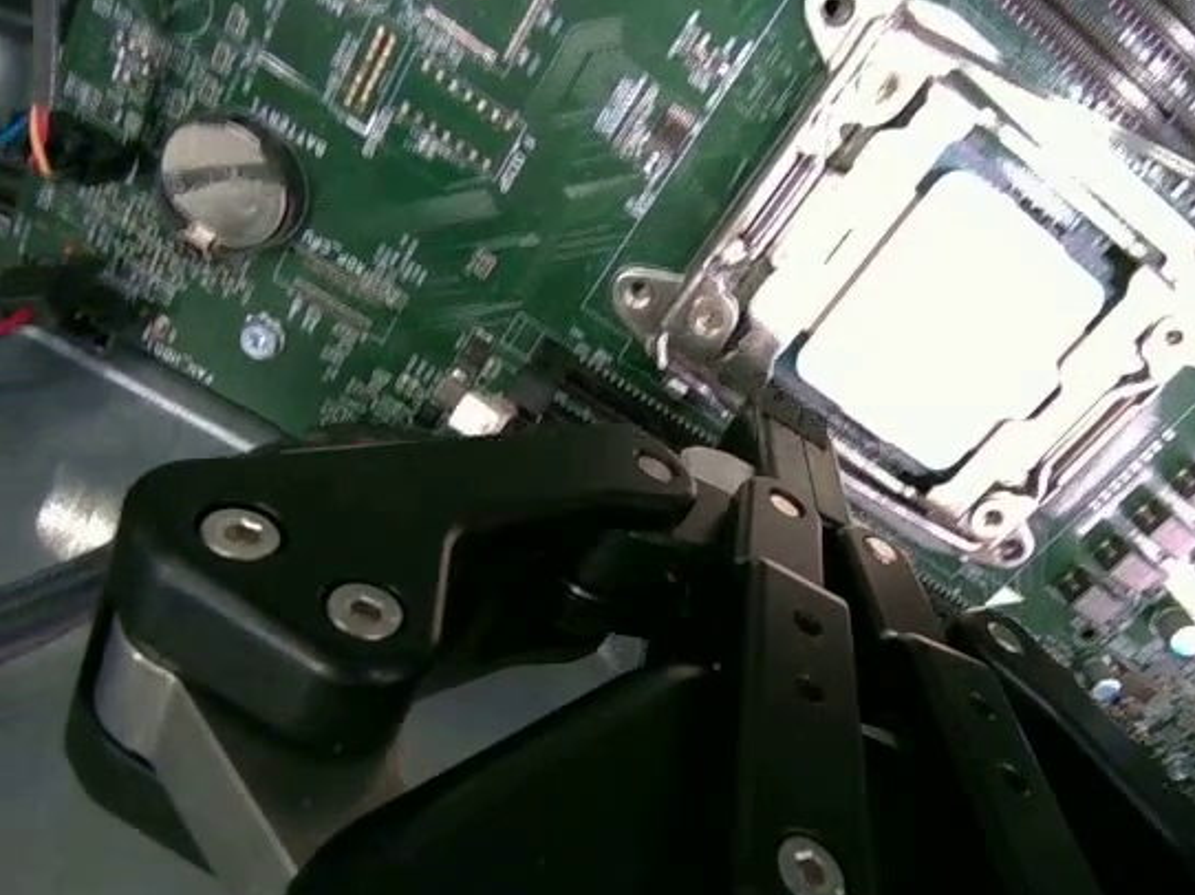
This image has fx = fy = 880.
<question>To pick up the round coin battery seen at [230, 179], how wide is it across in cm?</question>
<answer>2.3</answer>
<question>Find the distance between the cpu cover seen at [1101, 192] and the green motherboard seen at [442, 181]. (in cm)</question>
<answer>11.1</answer>
